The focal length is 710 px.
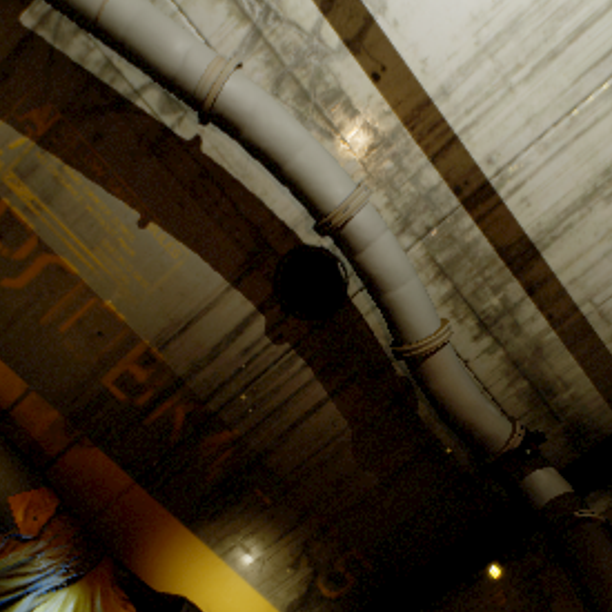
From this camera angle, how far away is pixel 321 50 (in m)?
7.77

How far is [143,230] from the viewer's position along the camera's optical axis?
26.9 feet

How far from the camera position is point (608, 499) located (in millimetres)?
7807

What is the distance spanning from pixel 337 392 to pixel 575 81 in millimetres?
4138

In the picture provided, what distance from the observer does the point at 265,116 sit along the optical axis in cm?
673

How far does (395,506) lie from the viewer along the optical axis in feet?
28.8

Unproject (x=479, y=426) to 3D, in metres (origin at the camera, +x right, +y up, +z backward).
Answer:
(1.82, -1.28, -7.24)

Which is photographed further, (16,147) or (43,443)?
(43,443)

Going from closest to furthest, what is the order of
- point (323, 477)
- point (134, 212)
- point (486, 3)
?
point (486, 3), point (134, 212), point (323, 477)

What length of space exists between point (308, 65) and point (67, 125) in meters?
2.52

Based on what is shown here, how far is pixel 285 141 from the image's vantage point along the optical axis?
22.2 ft

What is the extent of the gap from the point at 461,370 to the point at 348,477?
235cm

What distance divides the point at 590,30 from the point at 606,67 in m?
0.39

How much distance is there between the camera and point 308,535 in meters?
8.91

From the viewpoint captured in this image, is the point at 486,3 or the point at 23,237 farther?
the point at 23,237

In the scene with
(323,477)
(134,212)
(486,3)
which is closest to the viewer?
(486,3)

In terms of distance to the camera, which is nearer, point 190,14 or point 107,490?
point 190,14

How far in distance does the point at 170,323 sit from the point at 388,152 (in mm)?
3045

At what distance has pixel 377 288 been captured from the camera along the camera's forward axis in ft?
23.1

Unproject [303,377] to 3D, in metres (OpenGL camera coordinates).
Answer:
(-0.01, -0.89, -8.47)

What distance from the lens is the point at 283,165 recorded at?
22.4ft

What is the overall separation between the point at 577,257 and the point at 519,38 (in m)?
2.29

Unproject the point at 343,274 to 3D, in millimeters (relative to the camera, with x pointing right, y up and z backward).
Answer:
(442, 275, -8124)
